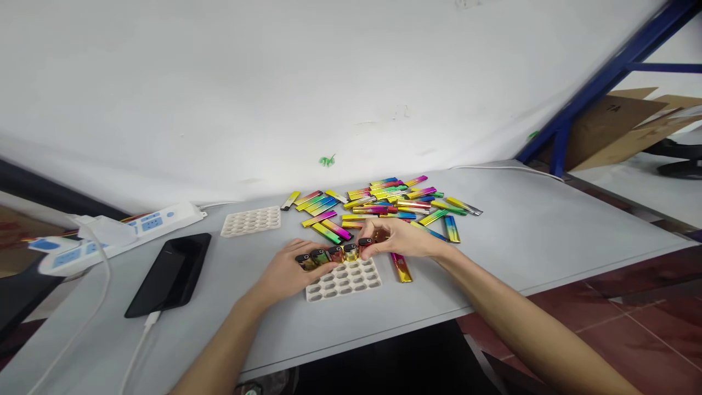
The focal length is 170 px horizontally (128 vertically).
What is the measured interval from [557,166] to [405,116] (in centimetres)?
51.9

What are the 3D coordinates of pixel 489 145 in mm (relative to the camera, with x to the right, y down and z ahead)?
(395, -204, 511)

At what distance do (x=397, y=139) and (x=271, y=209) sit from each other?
36.9cm

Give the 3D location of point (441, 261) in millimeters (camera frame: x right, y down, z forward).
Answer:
(123, 119, 249)

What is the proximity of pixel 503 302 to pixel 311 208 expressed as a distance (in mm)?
373

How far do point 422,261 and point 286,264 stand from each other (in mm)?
230

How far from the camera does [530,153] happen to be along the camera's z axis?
563 mm

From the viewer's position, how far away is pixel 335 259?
29.2cm

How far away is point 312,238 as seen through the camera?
36.5 centimetres

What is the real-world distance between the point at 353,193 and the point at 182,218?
0.390 m

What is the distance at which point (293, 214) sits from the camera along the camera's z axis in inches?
16.19

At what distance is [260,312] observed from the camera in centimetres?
22.5

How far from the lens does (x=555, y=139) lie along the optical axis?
0.488 m

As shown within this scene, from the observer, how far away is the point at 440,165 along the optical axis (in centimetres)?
54.6

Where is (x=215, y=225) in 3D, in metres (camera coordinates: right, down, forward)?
(-0.320, 0.084, 0.403)

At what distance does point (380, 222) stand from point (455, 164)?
17.12 inches

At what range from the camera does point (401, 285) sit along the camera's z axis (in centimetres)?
28.1

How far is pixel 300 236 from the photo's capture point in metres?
0.366
